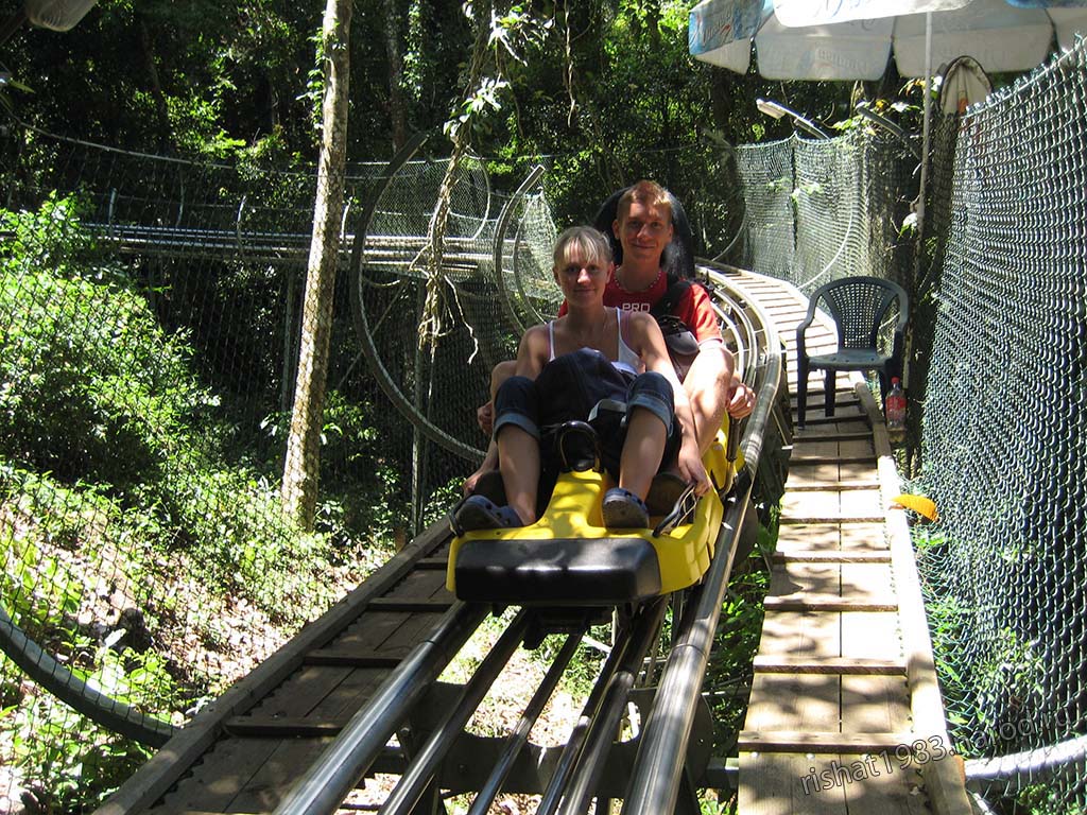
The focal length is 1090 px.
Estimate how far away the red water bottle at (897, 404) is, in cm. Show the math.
Endpoints: (895, 377), (895, 432)
Physical size ≈ 29.1 cm
Size in pixels = 432 − 377 = 55 px
Depth = focal length × physical size / size in pixels = 1090 × 29.1 / 55 = 576.7 cm
